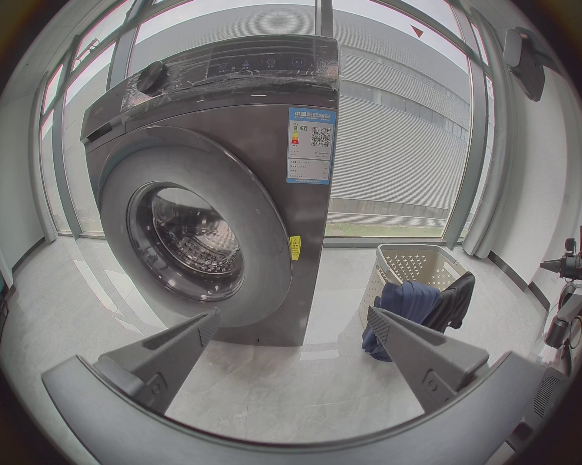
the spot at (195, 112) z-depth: 0.175 metres
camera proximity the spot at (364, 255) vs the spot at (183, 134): The spot at (183, 134)
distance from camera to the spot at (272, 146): 0.208 metres
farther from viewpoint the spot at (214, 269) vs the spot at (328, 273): The spot at (328, 273)
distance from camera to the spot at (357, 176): 1.001 metres
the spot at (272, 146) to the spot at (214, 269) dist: 0.351 metres
